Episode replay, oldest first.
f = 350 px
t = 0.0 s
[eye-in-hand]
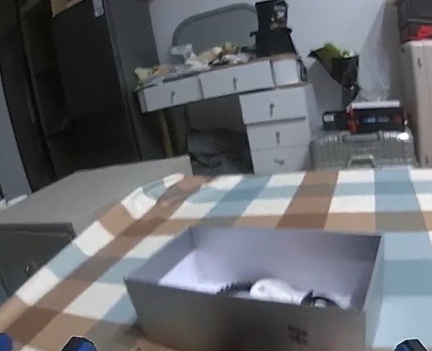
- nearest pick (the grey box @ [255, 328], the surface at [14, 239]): The grey box @ [255, 328]
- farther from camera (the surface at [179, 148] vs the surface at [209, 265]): The surface at [179, 148]
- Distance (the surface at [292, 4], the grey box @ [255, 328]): 2.179 m
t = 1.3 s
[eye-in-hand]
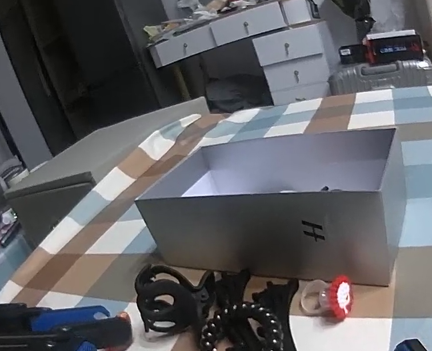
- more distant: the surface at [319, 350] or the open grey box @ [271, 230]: The open grey box @ [271, 230]
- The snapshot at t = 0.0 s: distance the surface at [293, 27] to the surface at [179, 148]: 1.064 m
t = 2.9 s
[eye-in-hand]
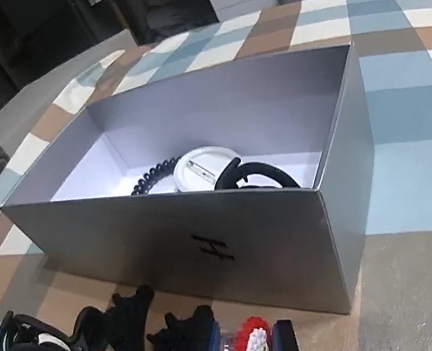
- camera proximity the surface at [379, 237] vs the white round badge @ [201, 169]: The surface at [379, 237]
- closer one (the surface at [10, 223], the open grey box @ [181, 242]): The open grey box @ [181, 242]
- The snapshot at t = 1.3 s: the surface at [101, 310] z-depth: 0.230 m
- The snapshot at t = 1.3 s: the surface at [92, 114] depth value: 2.495 m
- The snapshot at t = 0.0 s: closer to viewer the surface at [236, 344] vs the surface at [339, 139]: The surface at [236, 344]
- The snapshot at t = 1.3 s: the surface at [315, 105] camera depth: 0.600 m
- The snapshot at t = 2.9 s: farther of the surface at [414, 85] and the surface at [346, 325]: The surface at [414, 85]
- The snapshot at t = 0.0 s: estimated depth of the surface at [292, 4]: 1.989 m
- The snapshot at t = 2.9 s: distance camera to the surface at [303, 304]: 0.122 m
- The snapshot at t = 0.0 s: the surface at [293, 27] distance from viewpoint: 2.028 m
